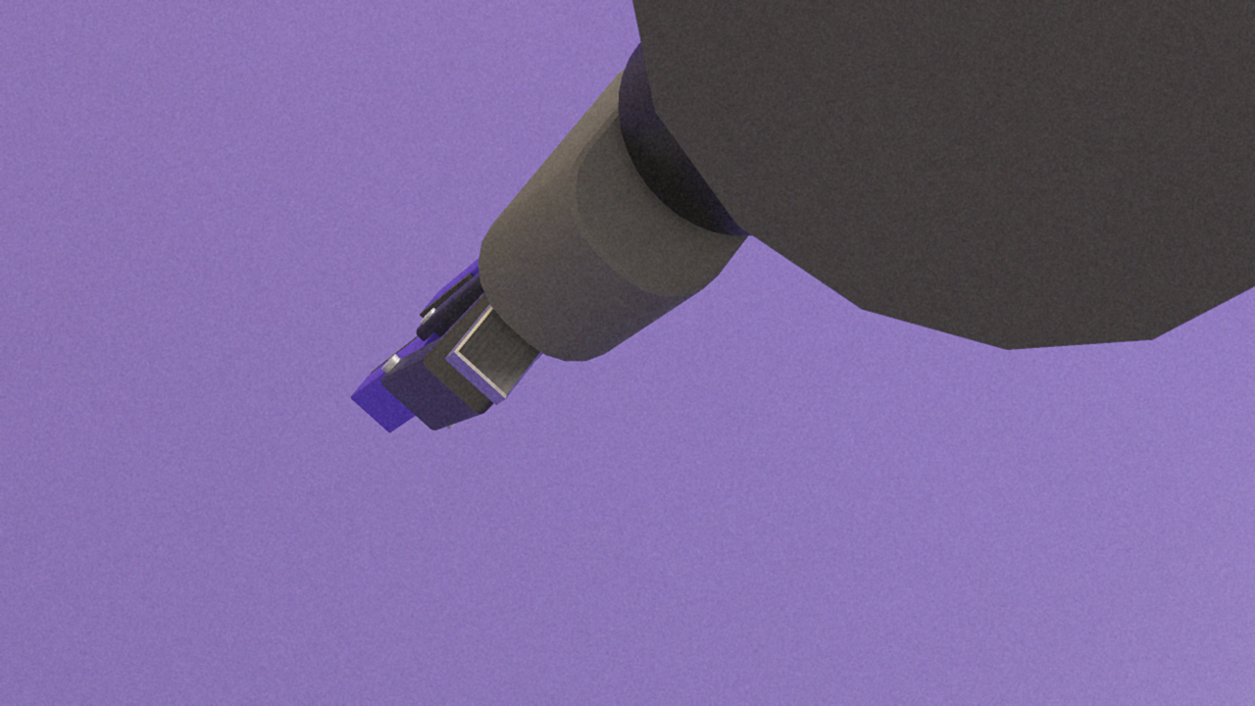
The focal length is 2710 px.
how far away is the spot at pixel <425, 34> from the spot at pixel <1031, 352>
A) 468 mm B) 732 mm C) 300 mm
C) 300 mm
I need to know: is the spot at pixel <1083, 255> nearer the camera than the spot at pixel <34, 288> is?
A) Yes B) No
A) Yes
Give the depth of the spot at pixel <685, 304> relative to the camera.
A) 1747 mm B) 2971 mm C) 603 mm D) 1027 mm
D) 1027 mm
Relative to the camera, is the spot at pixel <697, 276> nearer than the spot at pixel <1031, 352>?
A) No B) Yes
B) Yes
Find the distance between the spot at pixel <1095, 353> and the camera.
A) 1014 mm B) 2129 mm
A) 1014 mm
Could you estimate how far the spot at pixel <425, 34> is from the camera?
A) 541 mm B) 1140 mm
B) 1140 mm
